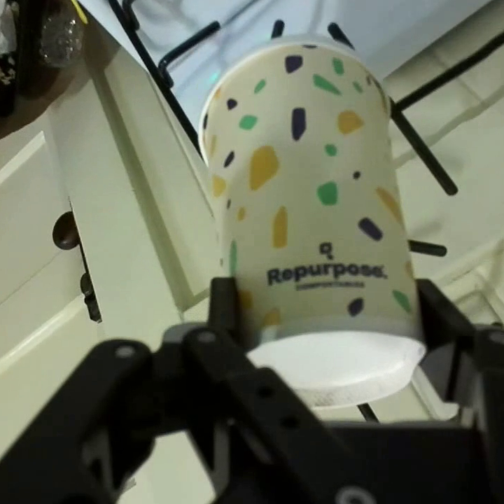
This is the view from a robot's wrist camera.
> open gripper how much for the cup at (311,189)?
About 6 cm.
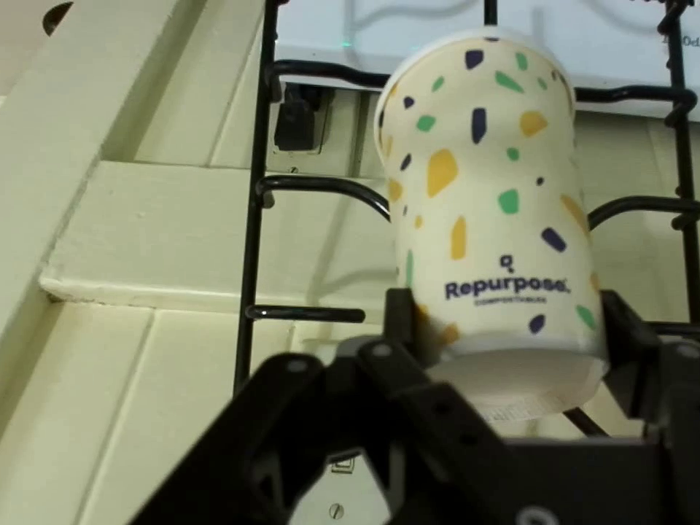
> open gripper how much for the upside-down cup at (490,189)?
About 6 cm.
